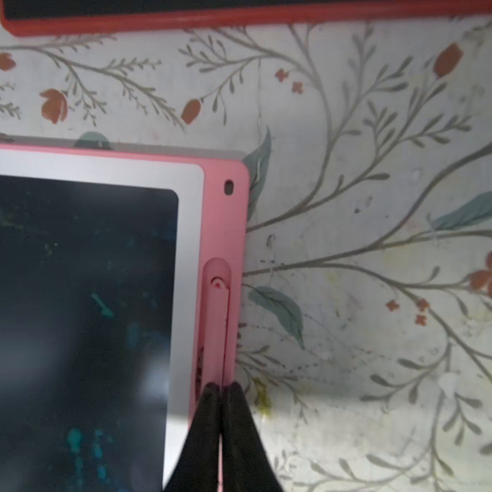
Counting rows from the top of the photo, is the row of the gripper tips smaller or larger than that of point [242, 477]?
The row number is smaller for the gripper tips.
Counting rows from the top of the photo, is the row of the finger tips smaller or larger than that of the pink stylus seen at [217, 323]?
The row number is larger for the finger tips.
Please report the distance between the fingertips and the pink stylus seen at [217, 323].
I estimate 2.4 cm.
